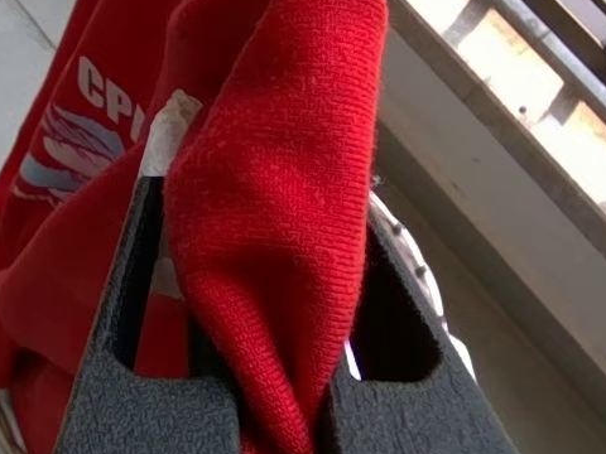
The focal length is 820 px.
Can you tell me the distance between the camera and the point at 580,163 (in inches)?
31.66

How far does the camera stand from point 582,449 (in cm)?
101.6

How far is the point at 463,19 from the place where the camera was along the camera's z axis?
83.0 centimetres

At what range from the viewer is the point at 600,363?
954 mm

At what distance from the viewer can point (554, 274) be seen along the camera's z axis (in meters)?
0.909

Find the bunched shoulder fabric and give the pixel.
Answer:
[270, 204]

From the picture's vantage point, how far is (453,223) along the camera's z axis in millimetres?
994

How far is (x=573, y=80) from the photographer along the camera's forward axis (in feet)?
2.662
